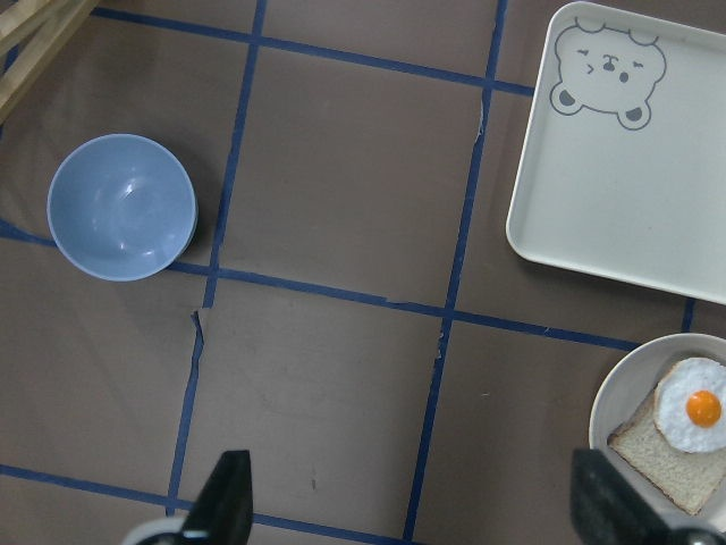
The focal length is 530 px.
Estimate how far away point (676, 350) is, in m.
0.517
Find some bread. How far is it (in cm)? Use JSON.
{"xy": [686, 477], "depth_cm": 51.2}
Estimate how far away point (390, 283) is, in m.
0.532
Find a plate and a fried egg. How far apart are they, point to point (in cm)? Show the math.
Plate: at (618, 198), depth ≈ 53.2 cm
Fried egg: at (692, 392), depth ≈ 50.4 cm
Offset in the image plane ≈ 19.9 cm
Depth offset = 53.2 - 50.4 = 2.8 cm
Total distance = sqrt(offset in the image plane^2 + depth offset^2) = sqrt(19.9^2 + 2.8^2) = 20.1 cm
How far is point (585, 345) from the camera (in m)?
0.532
